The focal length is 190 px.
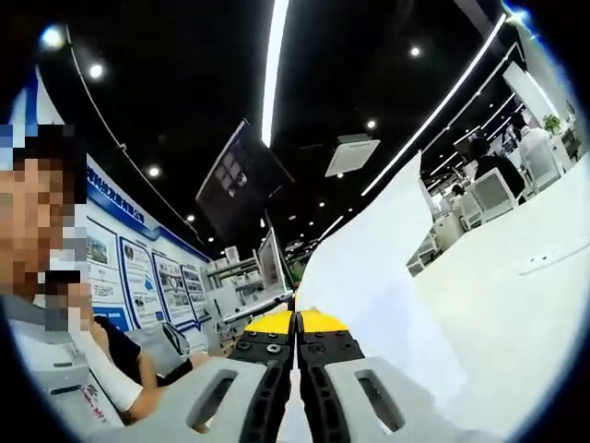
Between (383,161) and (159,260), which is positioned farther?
(383,161)

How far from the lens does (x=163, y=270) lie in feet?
7.808

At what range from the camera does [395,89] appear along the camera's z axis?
223.8 centimetres

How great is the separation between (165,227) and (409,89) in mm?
4954

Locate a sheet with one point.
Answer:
[378,277]

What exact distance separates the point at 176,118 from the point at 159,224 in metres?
1.832

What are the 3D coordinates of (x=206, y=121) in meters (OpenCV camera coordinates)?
(-1.128, -1.310, 2.040)

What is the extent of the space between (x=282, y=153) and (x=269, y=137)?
89.5cm

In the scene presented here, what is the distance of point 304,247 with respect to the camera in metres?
6.197

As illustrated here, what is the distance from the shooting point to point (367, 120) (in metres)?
2.899

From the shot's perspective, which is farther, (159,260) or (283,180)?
(159,260)

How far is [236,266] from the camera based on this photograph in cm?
483.0

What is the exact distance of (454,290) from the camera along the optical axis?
0.305 meters

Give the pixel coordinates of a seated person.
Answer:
[111,369]

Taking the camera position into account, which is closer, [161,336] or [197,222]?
[161,336]

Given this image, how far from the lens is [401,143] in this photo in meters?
3.834

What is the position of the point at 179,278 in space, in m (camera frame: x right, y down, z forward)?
(-2.032, 0.947, 2.868)

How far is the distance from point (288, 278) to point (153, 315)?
1953 millimetres

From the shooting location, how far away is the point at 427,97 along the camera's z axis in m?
2.447
